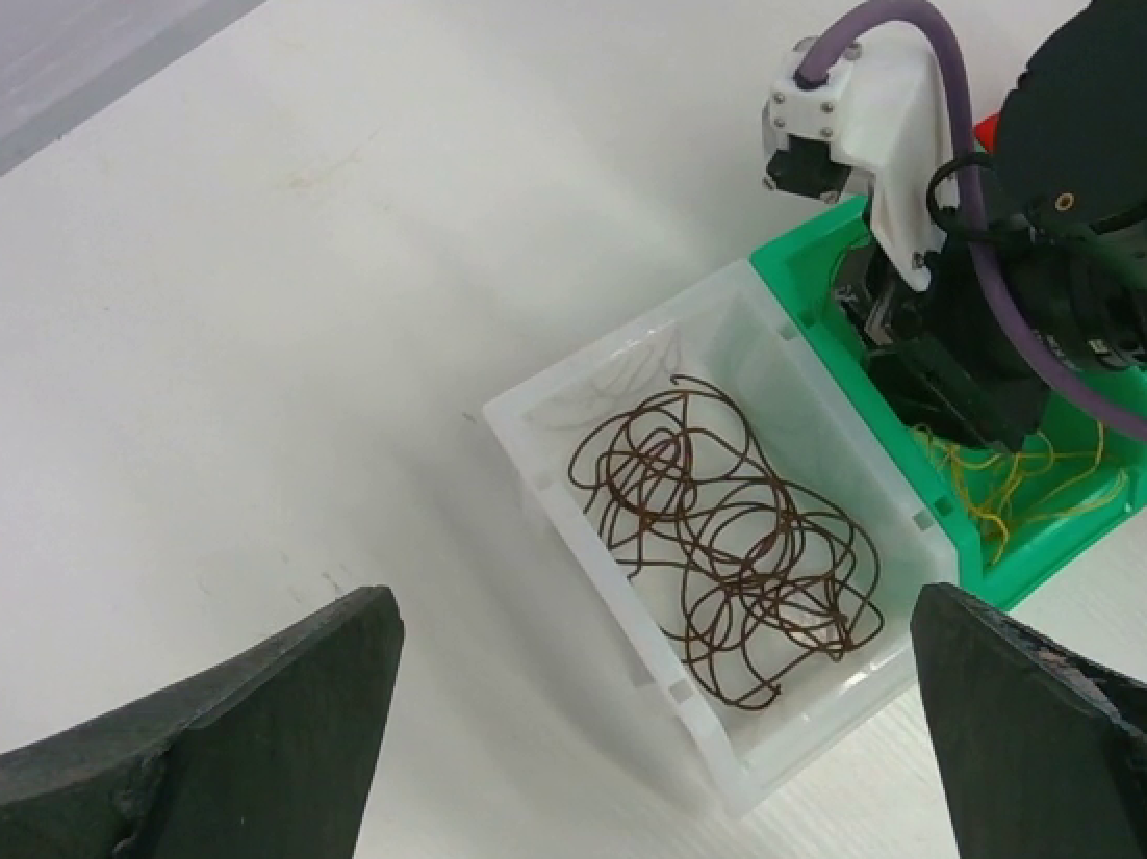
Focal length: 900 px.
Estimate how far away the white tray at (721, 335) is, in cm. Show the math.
Real span ≈ 18.2 cm
Edge pixels: (602, 341), (868, 716)
Span in the image = √((868 - 602)² + (716 - 341)²) = 460 px
Distance = focal length × real span / span in the image = 900 × 18.2 / 460 = 35.6 cm
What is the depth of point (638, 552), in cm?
39.4
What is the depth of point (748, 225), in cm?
44.7
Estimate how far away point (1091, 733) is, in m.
0.087
